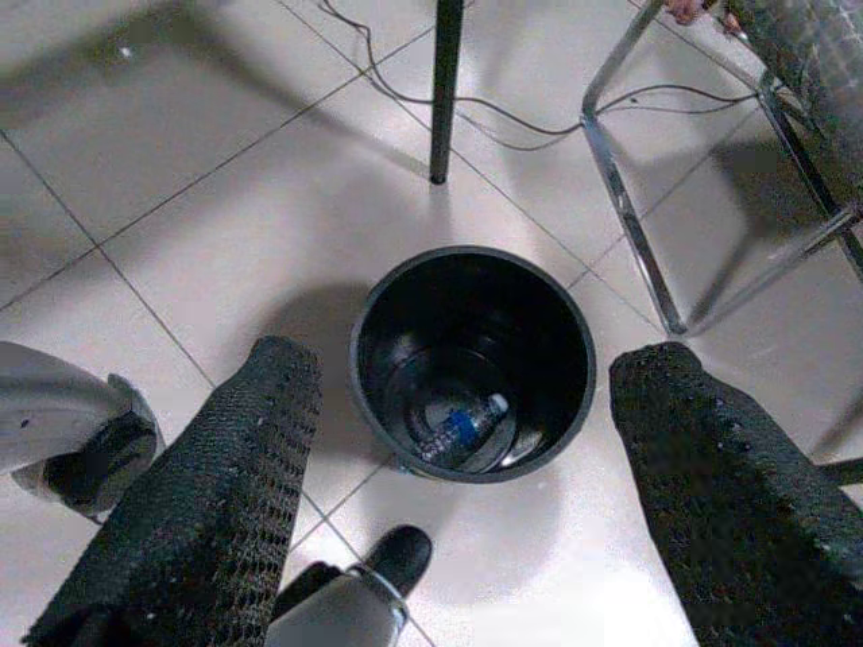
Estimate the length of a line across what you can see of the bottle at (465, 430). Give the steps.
Real span ≈ 5.4 cm
Edge pixels: (449, 413), (479, 444)
Span in pixels = √((479 - 449)² + (444 - 413)²) = 43 px
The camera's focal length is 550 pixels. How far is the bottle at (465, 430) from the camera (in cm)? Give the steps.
Depth = focal length · real span / span in pixels = 550 · 5.4 / 43 = 69.1 cm
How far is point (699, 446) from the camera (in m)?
0.075
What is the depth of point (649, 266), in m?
0.835
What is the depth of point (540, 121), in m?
0.915
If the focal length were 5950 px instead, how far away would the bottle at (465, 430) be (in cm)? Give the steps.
Depth = focal length · real span / span in pixels = 5950 · 5.4 / 43 = 747.2 cm
